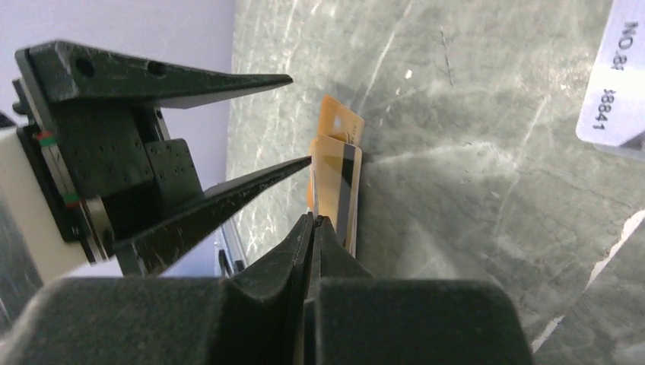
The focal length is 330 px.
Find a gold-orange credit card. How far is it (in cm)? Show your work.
Pixel: (337, 156)
Edges: (313, 193), (357, 193)
Size in the image = 357 - 313 = 44 px
Real size ≈ 2.5 cm
Distance = focal length * real size / size in the image = 330 * 2.5 / 44 = 18.8 cm
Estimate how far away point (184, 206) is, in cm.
17.8
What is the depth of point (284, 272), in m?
0.082
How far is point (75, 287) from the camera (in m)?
0.033
